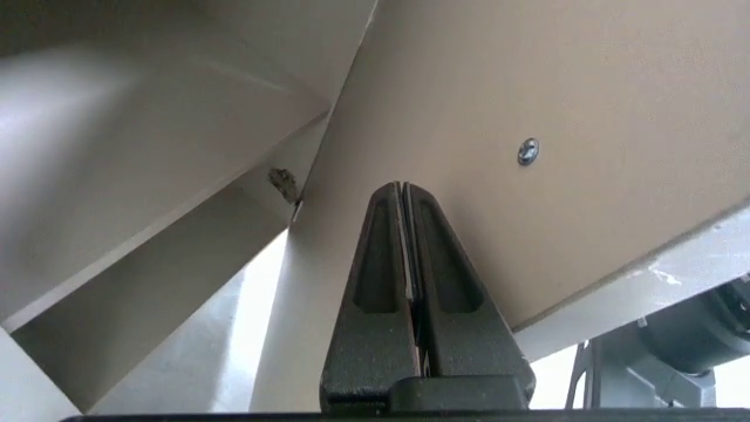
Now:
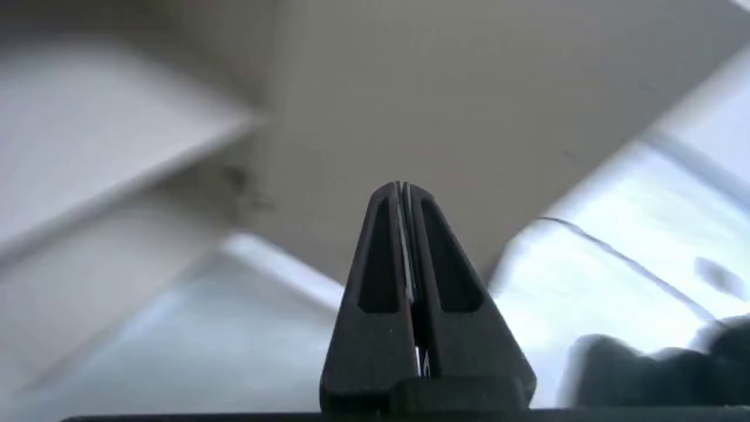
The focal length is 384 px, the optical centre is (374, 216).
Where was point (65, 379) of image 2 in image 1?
[113, 404]
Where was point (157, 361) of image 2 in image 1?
[202, 377]
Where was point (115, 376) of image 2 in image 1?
[163, 397]
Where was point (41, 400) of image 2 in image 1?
out of view
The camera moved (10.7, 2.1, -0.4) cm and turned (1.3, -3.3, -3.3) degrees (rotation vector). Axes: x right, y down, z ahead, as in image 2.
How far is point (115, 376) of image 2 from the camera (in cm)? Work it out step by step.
Same point in image 1: (163, 397)
Lens distortion: small
Corrected for the turn = (163, 397) rotated by (-1.3, 3.3, 3.3) degrees = (179, 390)
Disparity in x = 179 - 115 = 64 px
Pixels from centre = 179 - 374 = -195 px
Depth = (focal length * move right - pixels from centre * move ahead) / disparity = (384 * 10.7 - (-195) * (-0.4)) / 64 = (4108.8 - 78) / 64 = 4030.8 / 64 = 63.0 cm
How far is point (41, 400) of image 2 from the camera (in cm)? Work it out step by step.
Same point in image 1: out of view, so can't triangulate
Depth: about 56.3 cm
